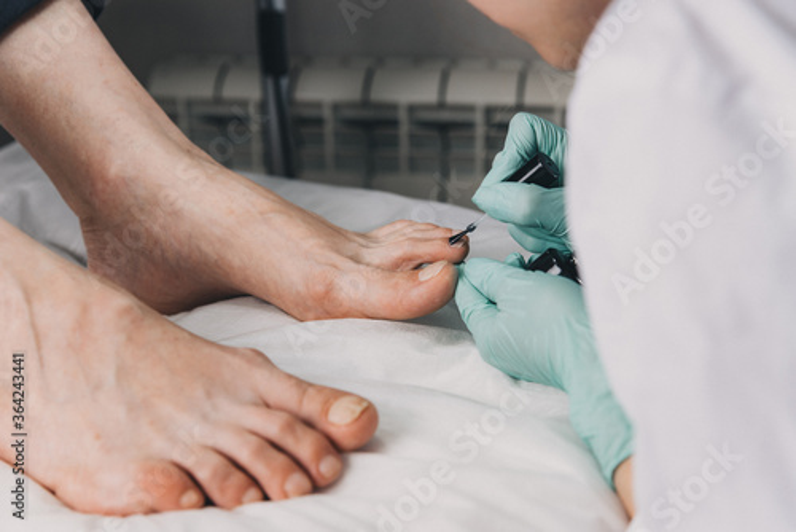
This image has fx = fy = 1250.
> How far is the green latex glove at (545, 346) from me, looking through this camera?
76.7 cm
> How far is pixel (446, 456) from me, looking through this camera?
70.8 cm
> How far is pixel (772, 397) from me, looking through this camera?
60.5 cm
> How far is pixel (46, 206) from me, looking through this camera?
114.3 cm
